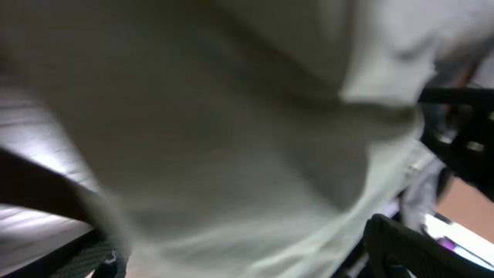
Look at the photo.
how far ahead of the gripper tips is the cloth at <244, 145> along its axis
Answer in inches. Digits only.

1.3

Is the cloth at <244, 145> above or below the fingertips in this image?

above

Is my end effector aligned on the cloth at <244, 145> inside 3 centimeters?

yes

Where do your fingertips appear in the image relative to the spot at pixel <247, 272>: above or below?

above

